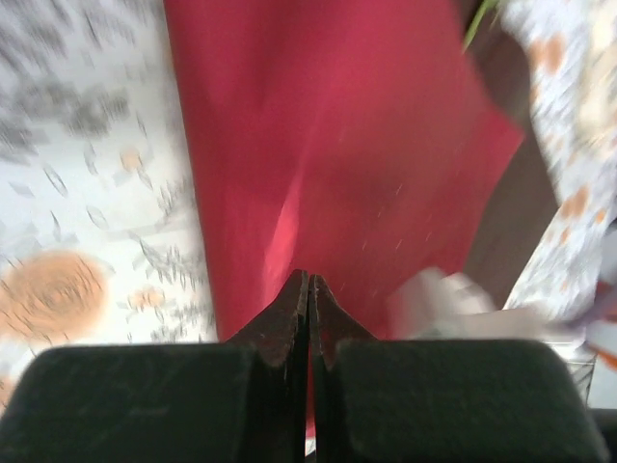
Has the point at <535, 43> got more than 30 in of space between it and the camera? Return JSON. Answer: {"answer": false}
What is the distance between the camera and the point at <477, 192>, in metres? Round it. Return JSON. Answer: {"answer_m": 0.38}
